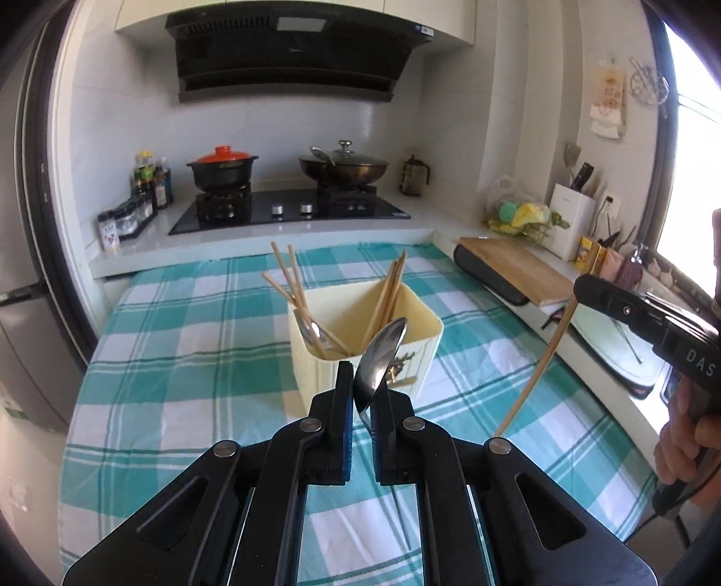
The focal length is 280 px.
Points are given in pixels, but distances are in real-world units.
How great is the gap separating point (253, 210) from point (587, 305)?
902mm

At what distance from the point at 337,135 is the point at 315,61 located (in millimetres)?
371

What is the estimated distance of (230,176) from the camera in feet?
2.472

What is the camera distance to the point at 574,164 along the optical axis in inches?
28.73

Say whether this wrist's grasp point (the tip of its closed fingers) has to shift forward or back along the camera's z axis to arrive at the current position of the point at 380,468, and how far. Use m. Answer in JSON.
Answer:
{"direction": "back", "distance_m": 0.064}

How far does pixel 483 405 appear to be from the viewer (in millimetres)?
361

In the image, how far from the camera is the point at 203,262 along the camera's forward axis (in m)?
0.621

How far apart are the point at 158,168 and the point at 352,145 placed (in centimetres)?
84.8

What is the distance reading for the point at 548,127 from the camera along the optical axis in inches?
26.69

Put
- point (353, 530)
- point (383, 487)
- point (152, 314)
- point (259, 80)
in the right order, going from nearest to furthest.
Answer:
point (353, 530) → point (383, 487) → point (152, 314) → point (259, 80)

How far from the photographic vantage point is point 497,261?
0.613m

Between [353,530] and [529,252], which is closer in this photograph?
[353,530]

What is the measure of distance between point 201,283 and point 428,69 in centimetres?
130.2

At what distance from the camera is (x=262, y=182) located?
109.3 cm

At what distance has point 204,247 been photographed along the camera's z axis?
61.0 centimetres

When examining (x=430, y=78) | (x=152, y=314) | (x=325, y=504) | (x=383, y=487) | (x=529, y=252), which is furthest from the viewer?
(x=430, y=78)

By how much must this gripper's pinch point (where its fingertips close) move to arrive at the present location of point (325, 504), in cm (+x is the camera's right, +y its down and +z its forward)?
(-3.4, 18.3, 10.4)

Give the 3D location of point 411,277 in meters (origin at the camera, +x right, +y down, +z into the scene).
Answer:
(0.126, -0.049, 0.657)

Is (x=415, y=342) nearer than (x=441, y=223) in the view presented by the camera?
Yes

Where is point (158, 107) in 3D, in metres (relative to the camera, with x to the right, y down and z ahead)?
(-0.824, -0.789, 0.716)

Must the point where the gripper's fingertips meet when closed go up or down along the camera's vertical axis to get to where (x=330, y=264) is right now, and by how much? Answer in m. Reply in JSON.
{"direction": "up", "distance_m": 0.119}

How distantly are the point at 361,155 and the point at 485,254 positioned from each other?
0.563 meters

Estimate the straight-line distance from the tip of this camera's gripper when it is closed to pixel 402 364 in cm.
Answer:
17.3

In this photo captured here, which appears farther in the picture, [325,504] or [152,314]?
[152,314]

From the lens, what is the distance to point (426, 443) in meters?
0.069

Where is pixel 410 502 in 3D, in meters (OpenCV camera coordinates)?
(0.057, 0.223, 0.241)

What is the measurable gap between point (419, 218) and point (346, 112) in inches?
24.50
